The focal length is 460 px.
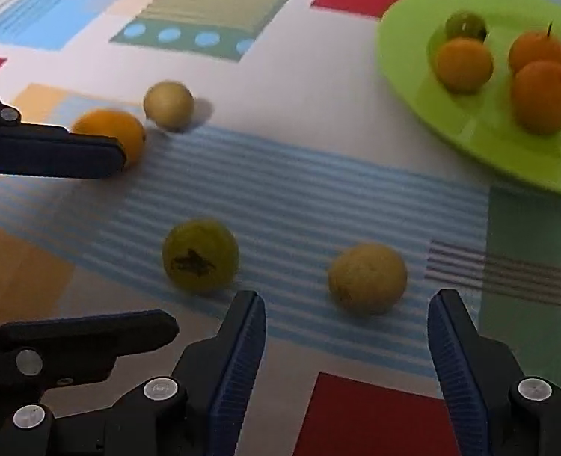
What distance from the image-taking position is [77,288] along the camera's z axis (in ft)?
0.595

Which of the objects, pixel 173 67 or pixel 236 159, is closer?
pixel 236 159

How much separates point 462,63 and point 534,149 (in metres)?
0.061

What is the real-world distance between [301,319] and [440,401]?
6.0 cm

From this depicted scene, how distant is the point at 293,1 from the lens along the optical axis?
314mm

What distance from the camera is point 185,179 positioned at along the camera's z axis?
21.5 cm

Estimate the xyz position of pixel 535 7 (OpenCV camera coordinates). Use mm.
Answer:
(192, -167, 282)

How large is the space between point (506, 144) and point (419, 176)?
0.048m

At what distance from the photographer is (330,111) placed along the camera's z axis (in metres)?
0.240

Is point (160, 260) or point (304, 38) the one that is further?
point (304, 38)

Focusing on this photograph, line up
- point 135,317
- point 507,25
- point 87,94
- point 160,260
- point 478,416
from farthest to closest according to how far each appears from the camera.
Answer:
point 507,25 > point 87,94 > point 160,260 > point 135,317 > point 478,416

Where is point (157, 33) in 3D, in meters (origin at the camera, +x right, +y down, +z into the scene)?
(-0.090, -0.133, 0.295)

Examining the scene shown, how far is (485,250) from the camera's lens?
0.185 metres

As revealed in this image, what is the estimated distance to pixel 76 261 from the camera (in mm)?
189

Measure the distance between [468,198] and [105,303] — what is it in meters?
0.167

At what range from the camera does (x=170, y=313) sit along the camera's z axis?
0.175 m

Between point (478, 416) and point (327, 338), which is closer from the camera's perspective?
point (478, 416)

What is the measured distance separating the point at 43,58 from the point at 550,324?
1.141 ft

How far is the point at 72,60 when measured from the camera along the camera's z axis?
28.1cm

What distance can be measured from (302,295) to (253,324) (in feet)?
0.219

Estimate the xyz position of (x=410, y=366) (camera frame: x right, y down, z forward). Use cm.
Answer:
(4.6, 5.1, 15.8)

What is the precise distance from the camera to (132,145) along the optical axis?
8.08 inches

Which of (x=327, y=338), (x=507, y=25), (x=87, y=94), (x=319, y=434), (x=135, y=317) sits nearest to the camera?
(x=135, y=317)
